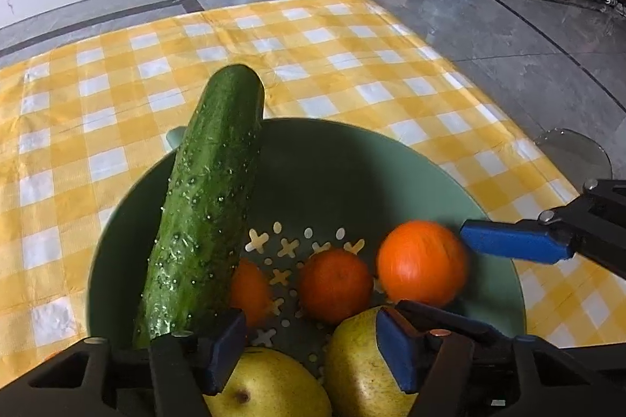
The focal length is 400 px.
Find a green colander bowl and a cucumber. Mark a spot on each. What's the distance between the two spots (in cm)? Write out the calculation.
Green colander bowl: at (336, 163), depth ≈ 23.2 cm
Cucumber: at (207, 206), depth ≈ 16.0 cm
Offset across the image ≈ 6.3 cm
Depth offset = 23.2 − 16.0 = 7.2 cm
Straight-line distance = √(offset across the image² + depth offset²) = √(6.3² + 7.2²) = 9.6 cm
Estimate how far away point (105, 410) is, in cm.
6.1
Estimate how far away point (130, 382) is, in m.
0.089
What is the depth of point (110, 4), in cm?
119.2
